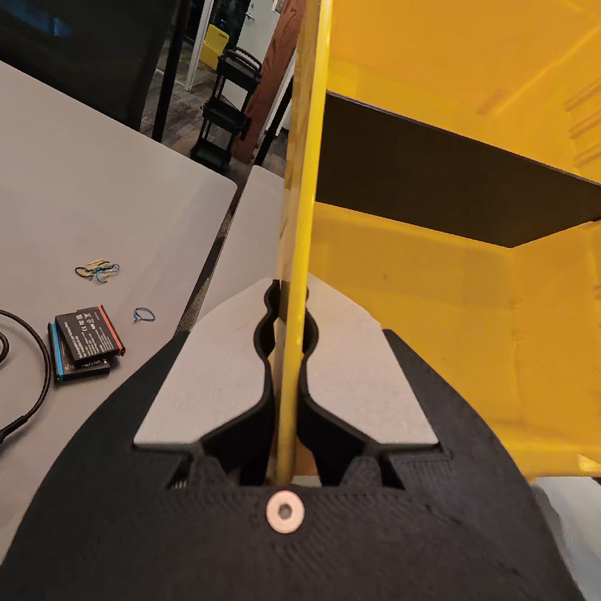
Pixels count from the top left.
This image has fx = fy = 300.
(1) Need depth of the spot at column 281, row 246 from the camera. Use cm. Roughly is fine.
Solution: Close to 14 centimeters.
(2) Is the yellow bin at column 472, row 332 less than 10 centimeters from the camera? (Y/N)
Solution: N
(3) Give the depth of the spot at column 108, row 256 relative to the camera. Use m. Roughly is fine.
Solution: 0.36 meters.
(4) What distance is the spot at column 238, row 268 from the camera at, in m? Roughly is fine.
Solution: Maybe 0.38 meters.
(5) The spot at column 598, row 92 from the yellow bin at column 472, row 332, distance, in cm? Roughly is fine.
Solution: Estimated: 17 centimeters.
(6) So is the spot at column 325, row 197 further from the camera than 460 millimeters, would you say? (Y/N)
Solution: N
